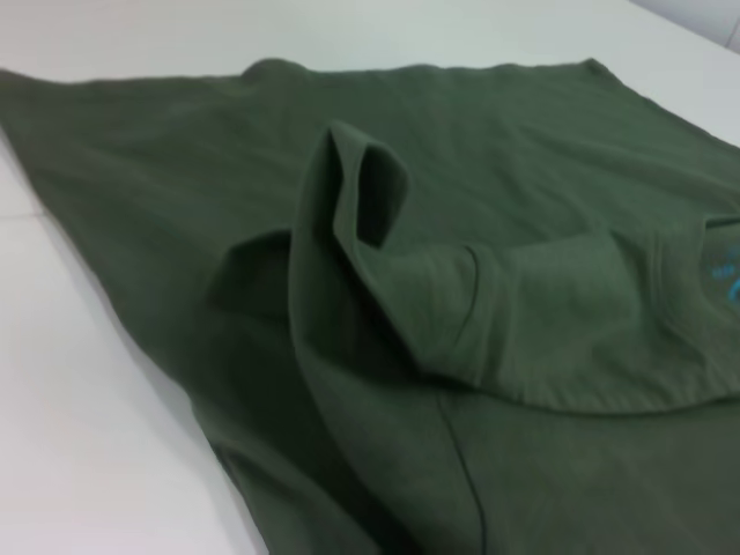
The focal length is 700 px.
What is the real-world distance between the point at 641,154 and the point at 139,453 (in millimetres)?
412

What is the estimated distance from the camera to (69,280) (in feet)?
0.917

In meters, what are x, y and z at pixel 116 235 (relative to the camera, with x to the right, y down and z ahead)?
(-0.106, -0.020, 0.304)

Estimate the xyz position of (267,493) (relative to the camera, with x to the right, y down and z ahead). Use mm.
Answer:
(-29, 65, 217)

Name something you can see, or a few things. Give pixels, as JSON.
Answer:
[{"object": "sleeve", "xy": [382, 288]}]

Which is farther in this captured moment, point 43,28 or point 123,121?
point 43,28

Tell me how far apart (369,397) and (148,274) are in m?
0.105

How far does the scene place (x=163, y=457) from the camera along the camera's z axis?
22.1 cm

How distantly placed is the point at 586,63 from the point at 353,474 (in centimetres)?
55.3

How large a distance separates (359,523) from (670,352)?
0.587 feet

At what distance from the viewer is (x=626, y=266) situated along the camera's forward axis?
1.221 feet

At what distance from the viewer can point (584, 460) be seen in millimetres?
254

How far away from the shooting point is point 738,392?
30.6 cm

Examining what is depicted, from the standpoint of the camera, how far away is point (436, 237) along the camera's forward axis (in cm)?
35.8

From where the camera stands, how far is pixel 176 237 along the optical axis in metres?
0.310

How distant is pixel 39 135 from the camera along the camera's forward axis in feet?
1.182

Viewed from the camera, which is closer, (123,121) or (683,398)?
(683,398)

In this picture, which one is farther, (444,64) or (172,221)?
(444,64)
